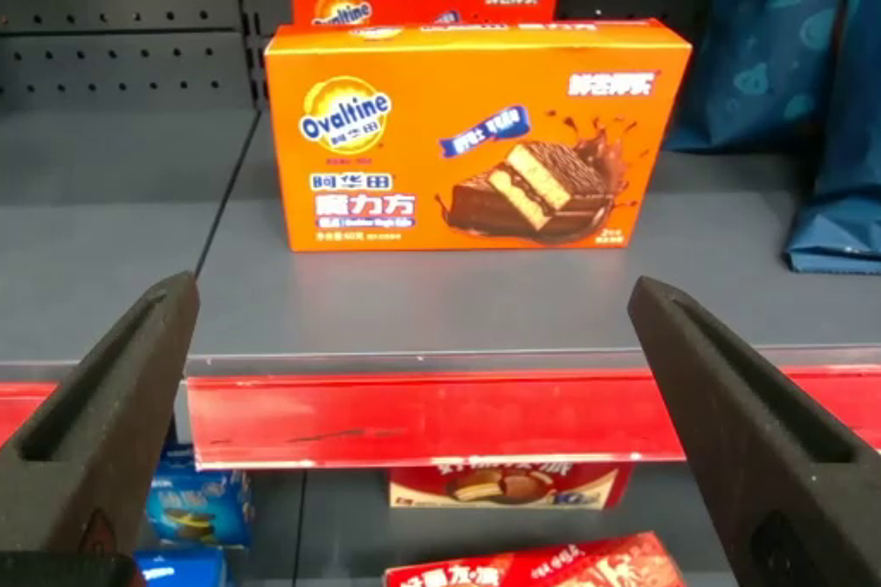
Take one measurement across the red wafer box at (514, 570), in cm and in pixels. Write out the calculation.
Physical span: about 24.9 cm
Edge pixels: (389, 570), (678, 570)
Span in the image = 678 - 389 = 289 px
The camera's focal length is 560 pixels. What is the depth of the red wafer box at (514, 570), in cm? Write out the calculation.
Distance = focal length * physical span / span in the image = 560 * 24.9 / 289 = 48.2 cm
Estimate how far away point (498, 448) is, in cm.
24.3
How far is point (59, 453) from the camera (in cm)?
7.7
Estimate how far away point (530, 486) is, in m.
0.628
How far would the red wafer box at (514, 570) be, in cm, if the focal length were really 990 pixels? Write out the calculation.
Distance = focal length * physical span / span in the image = 990 * 24.9 / 289 = 85.3 cm
